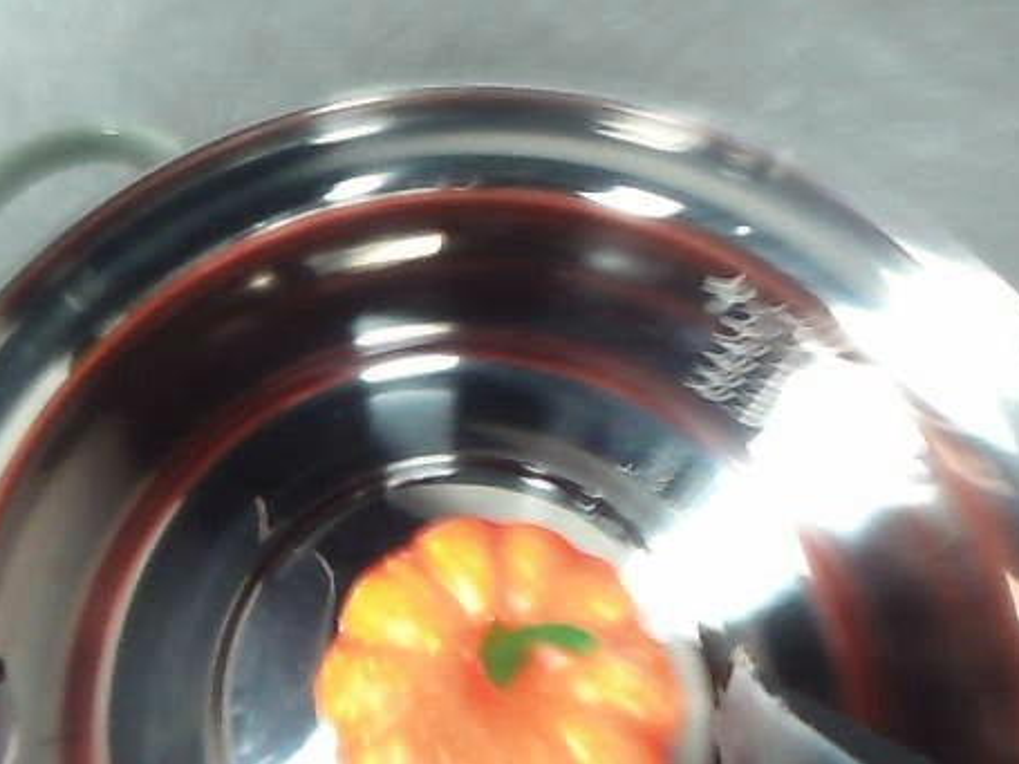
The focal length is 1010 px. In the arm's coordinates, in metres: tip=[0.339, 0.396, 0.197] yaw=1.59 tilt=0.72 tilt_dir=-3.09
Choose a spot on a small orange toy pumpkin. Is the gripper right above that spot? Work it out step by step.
Small orange toy pumpkin: at (507, 704)
Going straight down, the gripper lands at: (375, 744)
Offset right in the image: about 0.026 m
Offset up in the image: about 0.007 m
Image right, in the arm's axes = (cos(yaw), sin(yaw)) = (cos(1.59), sin(1.59)) = (-0.019, 1.000)
Image up, in the arm's axes = (-sin(yaw), cos(yaw)) = (-1.000, -0.019)
Move = offset right * image right + offset up * image up = 0.026 * (-0.019, 1.000) + 0.007 * (-1.000, -0.019) = (-0.007, 0.026) m
Goal = tip + move = (0.339, 0.396) + (-0.007, 0.026) = (0.332, 0.422) m
Distance to move = sqrt((-0.007)^2 + 0.026^2) = 0.027 m
Lined up (within 0.02 m)? 0.027 >= 0.02, so no
